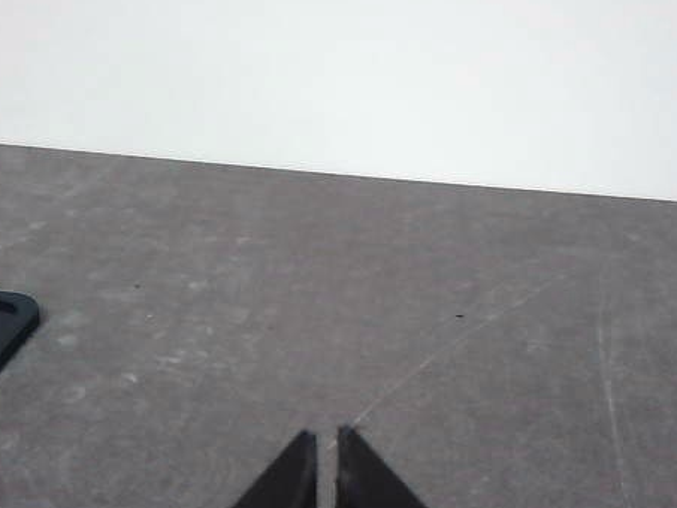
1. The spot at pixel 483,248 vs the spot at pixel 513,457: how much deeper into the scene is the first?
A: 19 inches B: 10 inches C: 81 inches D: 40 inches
B
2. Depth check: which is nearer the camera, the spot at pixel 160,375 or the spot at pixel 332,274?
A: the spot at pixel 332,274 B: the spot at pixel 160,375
B
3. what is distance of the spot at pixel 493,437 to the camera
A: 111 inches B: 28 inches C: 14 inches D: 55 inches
C
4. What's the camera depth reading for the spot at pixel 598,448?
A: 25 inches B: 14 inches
B
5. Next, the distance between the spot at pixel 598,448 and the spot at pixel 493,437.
2 inches.
